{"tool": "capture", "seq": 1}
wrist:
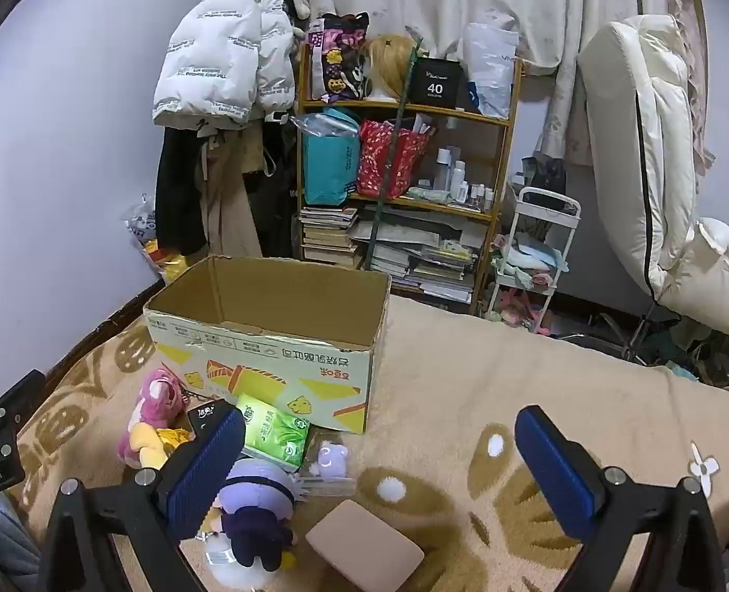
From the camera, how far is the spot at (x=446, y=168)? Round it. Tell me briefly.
About 102 cm.
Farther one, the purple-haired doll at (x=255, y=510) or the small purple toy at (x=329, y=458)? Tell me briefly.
Farther: the small purple toy
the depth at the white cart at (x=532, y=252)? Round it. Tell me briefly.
90 cm or so.
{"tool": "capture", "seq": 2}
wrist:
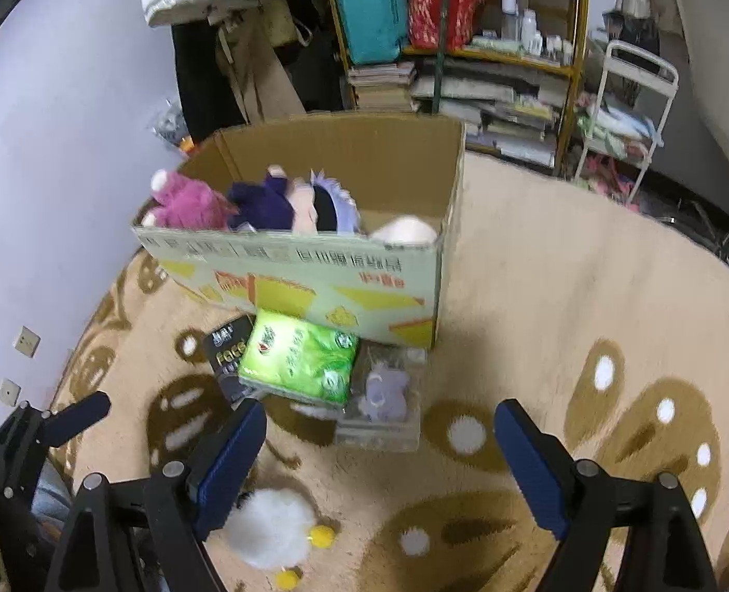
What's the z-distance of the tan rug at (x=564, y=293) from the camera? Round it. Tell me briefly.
24 cm from the camera.
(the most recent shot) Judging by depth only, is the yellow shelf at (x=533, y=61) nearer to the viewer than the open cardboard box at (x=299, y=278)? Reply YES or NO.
NO
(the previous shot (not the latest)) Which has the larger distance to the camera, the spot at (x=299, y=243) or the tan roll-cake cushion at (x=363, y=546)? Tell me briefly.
I think the spot at (x=299, y=243).
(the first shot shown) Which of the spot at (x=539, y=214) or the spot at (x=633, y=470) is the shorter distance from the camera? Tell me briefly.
That's the spot at (x=633, y=470).
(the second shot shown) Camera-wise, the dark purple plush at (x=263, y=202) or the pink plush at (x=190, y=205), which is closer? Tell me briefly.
It's the dark purple plush.
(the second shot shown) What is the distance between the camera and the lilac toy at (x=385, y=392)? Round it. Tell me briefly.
21 cm or so.
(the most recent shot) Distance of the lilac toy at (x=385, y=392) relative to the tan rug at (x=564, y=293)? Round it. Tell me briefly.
18 cm
